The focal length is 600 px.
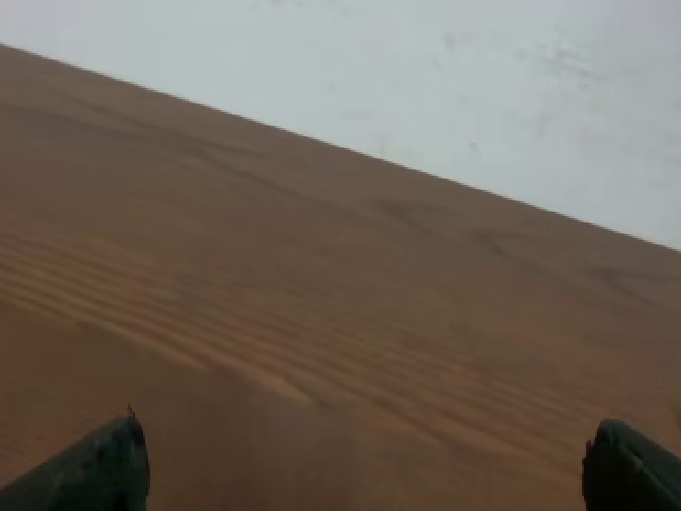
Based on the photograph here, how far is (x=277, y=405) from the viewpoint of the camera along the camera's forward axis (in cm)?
31.5

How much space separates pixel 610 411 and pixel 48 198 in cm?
40.3

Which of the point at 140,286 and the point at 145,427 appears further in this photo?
the point at 140,286

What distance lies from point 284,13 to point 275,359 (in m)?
0.356

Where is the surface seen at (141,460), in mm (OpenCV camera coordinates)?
(-31, 33, 97)

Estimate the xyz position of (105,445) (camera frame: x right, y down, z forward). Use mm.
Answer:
(-32, 26, 84)

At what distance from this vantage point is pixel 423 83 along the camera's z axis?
1.827ft

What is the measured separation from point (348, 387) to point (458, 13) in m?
0.358

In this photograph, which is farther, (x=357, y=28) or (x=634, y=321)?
(x=357, y=28)

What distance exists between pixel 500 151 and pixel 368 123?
0.434ft

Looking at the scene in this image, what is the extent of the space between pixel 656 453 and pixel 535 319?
0.369 m

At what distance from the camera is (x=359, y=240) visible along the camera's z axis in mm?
468

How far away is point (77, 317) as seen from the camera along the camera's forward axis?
33.8cm

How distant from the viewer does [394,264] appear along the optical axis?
451 mm

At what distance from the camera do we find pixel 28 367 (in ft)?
0.992

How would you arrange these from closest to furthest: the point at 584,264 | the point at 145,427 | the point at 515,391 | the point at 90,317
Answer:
1. the point at 145,427
2. the point at 90,317
3. the point at 515,391
4. the point at 584,264

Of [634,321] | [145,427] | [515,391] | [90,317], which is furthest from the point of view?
[634,321]

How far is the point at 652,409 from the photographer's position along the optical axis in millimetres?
377

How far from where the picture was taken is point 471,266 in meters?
0.473

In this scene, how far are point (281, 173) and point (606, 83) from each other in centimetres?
30.5

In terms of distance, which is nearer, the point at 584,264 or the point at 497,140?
the point at 584,264

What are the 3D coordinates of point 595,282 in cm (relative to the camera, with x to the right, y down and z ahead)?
(21.7, 2.3, 49.5)

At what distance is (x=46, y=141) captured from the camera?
0.490m
